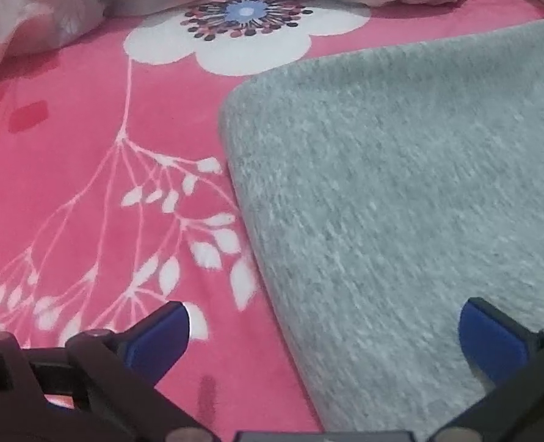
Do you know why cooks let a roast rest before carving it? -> Resting lets the juices settle back into the meat, so less runs out when it is cut.
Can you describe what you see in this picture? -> A piece of grey fabric with a rounded corner lies on a pink sheet with white flower and branch patterns, with my dark gripper fingers with blue pads at the bottom of the view.
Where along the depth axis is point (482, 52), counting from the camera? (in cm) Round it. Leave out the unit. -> 22
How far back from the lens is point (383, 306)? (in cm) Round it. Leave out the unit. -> 17
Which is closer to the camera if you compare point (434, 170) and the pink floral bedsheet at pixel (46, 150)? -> point (434, 170)
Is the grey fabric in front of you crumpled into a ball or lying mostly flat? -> The grey fabric is lying mostly flat.
